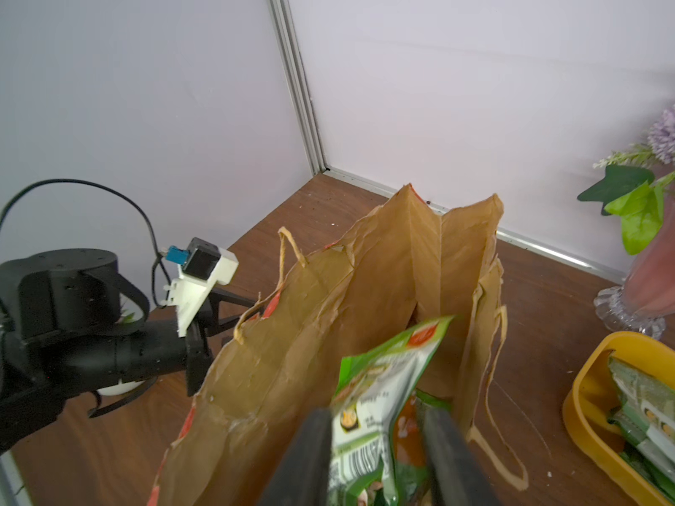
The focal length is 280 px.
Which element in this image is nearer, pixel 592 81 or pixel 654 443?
pixel 654 443

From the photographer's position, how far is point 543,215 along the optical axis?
47.1 centimetres

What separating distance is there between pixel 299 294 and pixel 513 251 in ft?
1.576

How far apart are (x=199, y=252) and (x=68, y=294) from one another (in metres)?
0.099

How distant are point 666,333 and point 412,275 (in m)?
0.441

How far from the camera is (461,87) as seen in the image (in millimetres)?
450

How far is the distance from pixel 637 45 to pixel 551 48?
9.0 cm

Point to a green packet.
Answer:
(384, 372)

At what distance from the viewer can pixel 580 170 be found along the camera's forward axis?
0.394 meters

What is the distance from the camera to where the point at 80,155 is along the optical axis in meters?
0.493

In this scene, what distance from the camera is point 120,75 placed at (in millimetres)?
489

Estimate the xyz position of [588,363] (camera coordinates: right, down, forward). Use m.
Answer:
(0.323, 0.133, 0.332)

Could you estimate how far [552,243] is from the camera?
49.2cm

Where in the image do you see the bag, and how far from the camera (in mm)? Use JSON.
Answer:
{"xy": [298, 350], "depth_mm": 265}

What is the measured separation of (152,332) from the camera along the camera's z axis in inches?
12.24

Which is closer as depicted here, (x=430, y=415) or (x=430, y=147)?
(x=430, y=415)

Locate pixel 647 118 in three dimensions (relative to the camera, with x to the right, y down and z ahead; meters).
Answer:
(0.397, -0.161, 0.323)

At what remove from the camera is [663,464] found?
25.9 cm

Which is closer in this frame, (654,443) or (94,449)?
(654,443)
